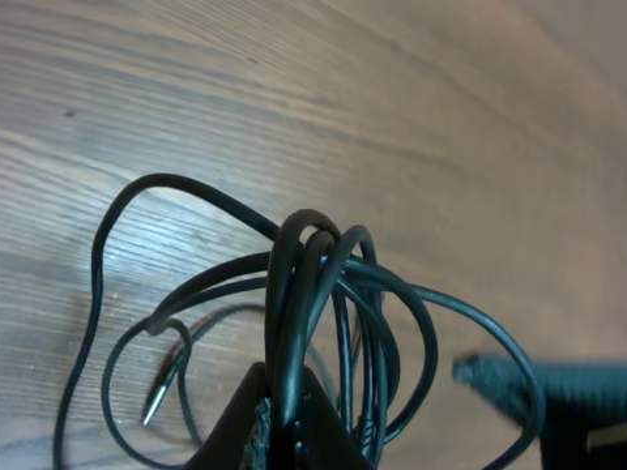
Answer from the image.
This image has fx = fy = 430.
| the spot at pixel [271, 170] camera range (millimeters) | 343 |
| front-most of the spot at pixel [127, 90], the spot at pixel [563, 50] | spot at pixel [127, 90] |
| the spot at pixel [327, 199] z distance from camera (millimeters) | 368 |
| farther item, the spot at pixel [143, 260] vs the spot at pixel [15, 329] | spot at pixel [143, 260] |
| range to the spot at pixel [73, 111] (millimeters) | 271 |
